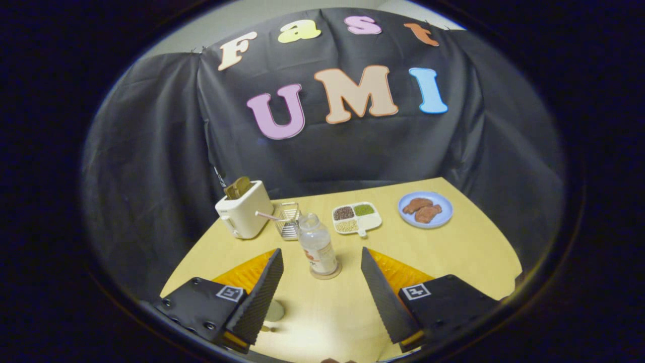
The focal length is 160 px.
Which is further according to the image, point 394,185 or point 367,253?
point 394,185

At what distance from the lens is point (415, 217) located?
1.527 feet

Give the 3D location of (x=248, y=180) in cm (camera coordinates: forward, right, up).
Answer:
(60.4, -30.7, 3.3)

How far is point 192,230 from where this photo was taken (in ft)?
2.485

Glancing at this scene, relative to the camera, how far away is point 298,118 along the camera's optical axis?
28.26 inches

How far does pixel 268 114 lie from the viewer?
2.375 ft

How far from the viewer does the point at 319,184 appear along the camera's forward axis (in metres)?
0.889

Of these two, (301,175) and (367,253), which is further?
(301,175)

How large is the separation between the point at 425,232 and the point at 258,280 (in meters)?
0.482

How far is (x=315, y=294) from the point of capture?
300mm

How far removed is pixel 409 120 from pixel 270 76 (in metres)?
0.720

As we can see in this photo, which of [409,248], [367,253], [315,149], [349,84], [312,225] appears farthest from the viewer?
[315,149]

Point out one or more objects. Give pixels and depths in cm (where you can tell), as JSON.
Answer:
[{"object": "blue plate", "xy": [444, 217], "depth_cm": 42.5}, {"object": "white divided dish", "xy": [356, 218], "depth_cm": 53.0}, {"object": "round coaster", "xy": [326, 274], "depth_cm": 33.6}, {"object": "cream toaster", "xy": [244, 209], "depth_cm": 49.7}, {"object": "bottle", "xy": [317, 247], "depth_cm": 29.1}, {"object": "small wire basket", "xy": [288, 221]}]

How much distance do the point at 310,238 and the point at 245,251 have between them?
331mm

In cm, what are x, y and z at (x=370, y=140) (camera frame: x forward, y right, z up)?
(72.5, 20.4, 25.2)

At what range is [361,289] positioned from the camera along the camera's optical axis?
29.6 cm

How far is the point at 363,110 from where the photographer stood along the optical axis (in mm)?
652

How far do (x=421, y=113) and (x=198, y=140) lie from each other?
1.241 meters
